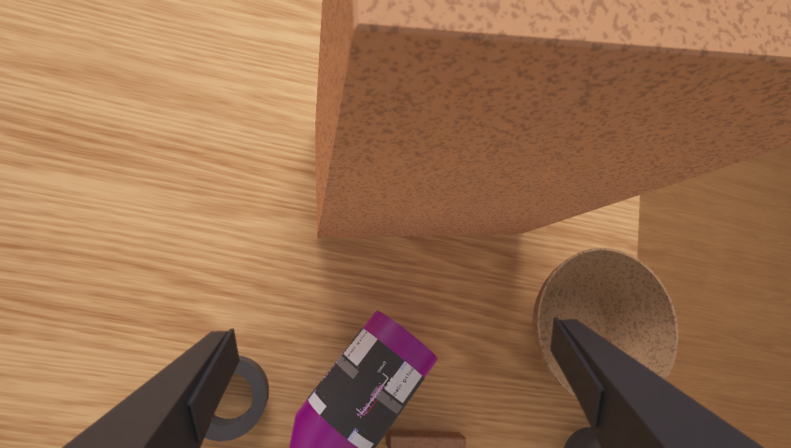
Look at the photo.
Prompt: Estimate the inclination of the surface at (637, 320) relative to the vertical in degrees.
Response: ~28 deg

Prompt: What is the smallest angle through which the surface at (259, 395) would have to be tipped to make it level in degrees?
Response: ~0 deg

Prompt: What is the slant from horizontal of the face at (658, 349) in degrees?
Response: ~68 deg

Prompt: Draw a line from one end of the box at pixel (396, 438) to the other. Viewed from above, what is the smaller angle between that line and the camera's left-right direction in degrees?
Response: ~5 deg

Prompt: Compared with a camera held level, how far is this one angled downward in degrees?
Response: ~75 deg

